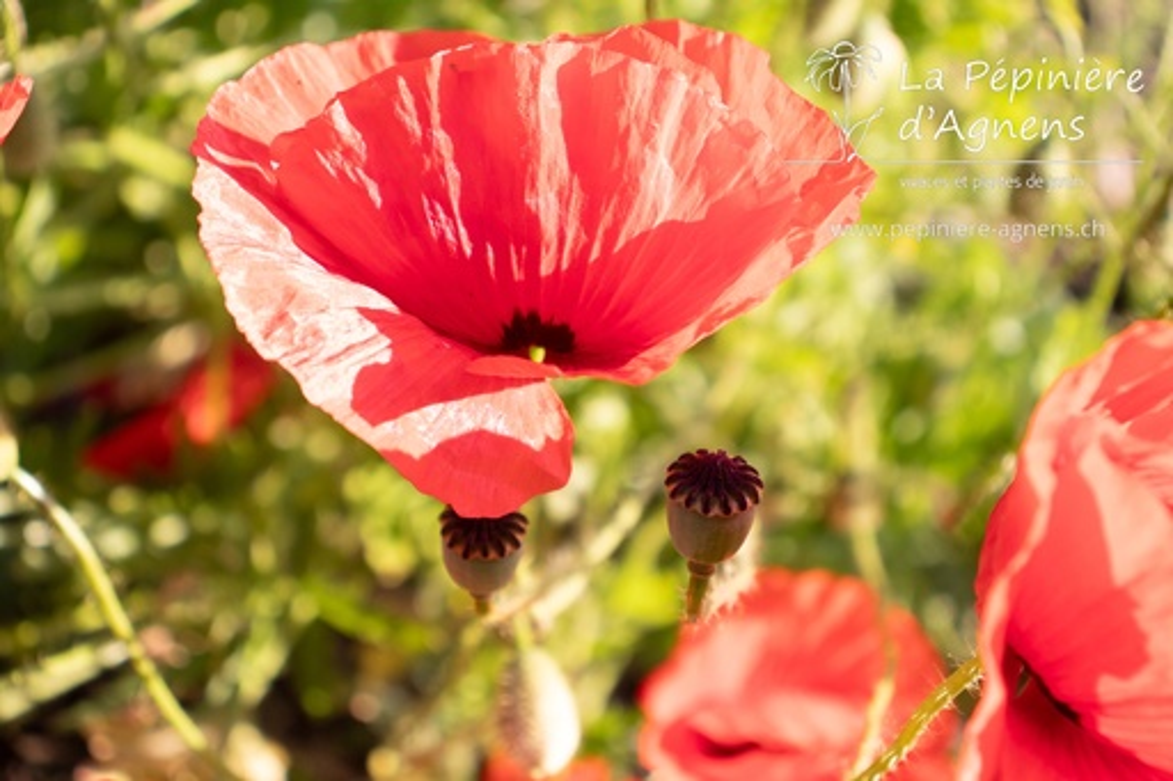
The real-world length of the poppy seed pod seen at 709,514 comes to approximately 19 mm.
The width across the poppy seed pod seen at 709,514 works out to 9 mm.
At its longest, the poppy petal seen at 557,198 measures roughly 61 mm.
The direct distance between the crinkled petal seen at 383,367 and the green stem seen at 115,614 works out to 58 mm.
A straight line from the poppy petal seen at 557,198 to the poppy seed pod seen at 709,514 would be 38 mm long.
